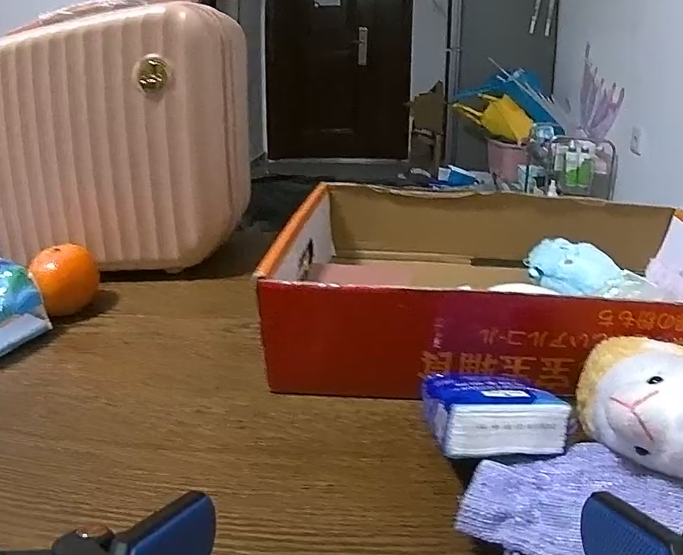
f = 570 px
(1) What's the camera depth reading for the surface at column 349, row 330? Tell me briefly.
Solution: 0.301 m from the camera.
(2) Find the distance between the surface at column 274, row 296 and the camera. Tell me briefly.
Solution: Looks like 0.300 m.
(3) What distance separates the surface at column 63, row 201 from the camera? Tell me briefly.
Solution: About 0.466 m.
